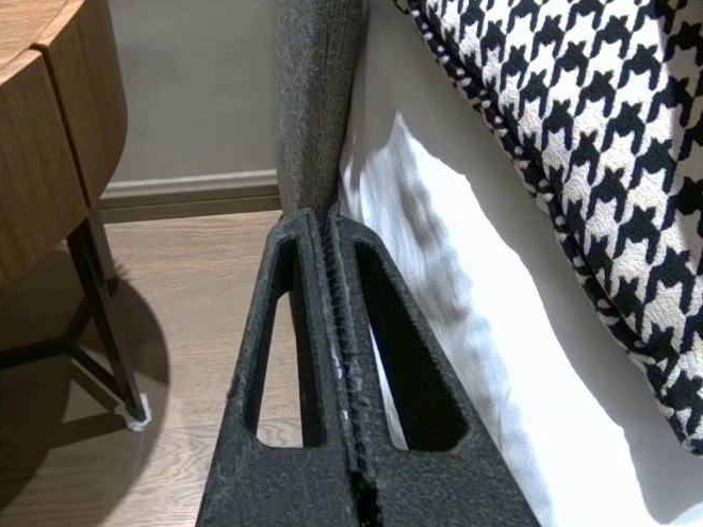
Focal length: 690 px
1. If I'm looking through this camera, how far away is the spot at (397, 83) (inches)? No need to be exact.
20 in
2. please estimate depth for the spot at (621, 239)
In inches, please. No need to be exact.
12 in
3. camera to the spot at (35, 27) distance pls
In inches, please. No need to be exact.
17 in
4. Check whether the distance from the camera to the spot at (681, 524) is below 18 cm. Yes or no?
no
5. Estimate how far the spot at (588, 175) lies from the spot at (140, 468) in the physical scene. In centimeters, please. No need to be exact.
74 cm
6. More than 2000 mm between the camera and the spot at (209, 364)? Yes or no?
no
